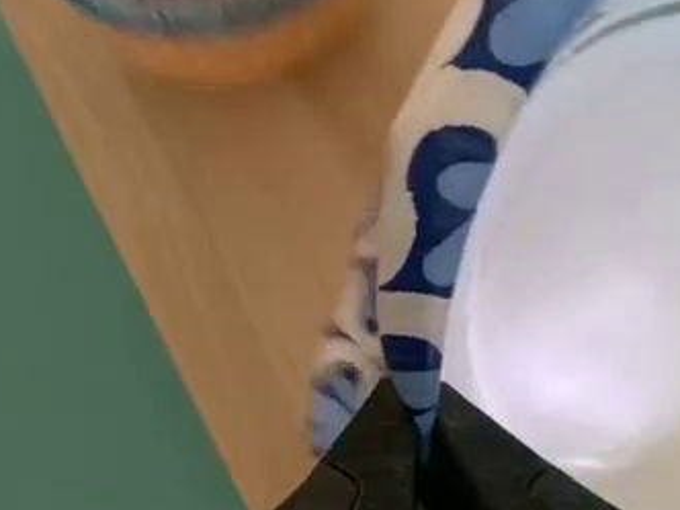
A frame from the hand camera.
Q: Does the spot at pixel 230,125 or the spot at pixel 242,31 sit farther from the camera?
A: the spot at pixel 230,125
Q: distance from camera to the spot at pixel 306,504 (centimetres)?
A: 6.4 cm
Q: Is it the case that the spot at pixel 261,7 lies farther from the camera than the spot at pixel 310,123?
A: no
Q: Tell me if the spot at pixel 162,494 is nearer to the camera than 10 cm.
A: no
